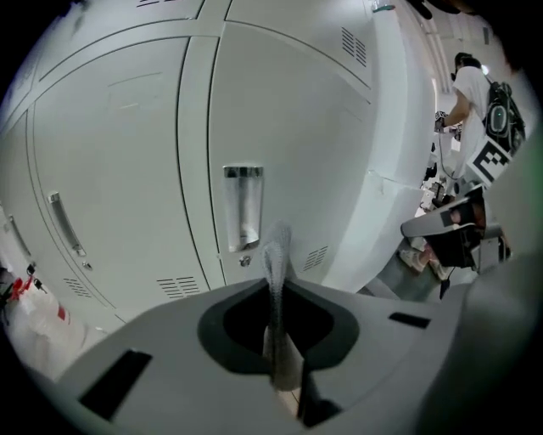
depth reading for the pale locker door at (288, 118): 11.6cm
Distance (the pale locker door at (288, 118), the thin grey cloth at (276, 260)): 14.3cm
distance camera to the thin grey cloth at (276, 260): 10.1cm
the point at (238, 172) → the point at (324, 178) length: 12.8cm
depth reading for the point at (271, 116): 10.8cm
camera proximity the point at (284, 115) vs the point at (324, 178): the point at (284, 115)
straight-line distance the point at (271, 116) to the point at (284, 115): 1.5cm
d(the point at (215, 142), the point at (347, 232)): 32.6cm
